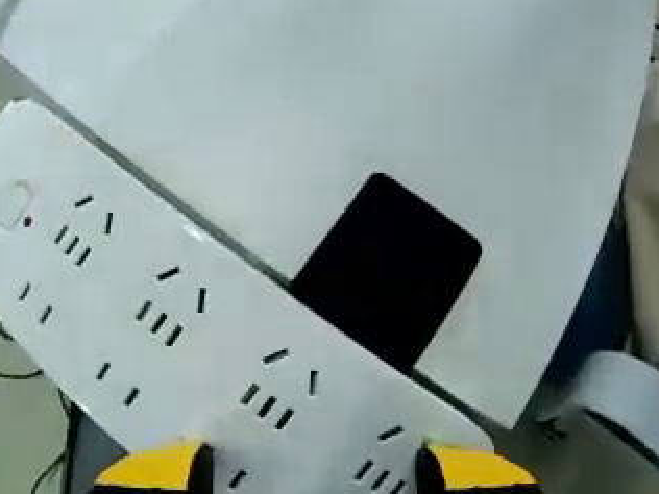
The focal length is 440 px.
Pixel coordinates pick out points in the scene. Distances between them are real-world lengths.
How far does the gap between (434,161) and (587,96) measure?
0.100 meters

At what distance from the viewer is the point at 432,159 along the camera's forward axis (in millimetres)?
163

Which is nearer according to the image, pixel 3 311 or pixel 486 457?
pixel 486 457

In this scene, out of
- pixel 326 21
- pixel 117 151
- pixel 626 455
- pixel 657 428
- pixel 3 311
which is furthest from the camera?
pixel 626 455

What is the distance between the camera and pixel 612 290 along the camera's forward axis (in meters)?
0.317

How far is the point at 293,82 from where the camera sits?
0.545ft

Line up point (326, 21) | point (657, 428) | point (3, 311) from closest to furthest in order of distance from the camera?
point (3, 311) → point (326, 21) → point (657, 428)

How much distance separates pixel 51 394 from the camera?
77.7 cm

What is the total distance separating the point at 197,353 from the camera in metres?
0.125

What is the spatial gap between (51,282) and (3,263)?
24mm

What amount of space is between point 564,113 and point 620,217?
213 millimetres

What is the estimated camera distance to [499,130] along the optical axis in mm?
170

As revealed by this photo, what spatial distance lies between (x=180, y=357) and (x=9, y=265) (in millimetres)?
74

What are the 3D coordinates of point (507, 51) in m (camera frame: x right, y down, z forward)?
(0.087, -0.094, 0.184)

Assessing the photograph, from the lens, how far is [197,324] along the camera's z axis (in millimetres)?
127

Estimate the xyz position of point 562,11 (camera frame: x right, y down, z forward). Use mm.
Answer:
(135, -134, 199)

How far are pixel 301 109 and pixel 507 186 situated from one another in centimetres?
8.7

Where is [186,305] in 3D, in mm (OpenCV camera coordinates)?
(-43, 18, 128)

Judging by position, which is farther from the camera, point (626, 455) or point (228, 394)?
point (626, 455)

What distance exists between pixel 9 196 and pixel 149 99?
0.068 meters

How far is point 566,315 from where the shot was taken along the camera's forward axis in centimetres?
15.3

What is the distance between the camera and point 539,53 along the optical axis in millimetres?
186
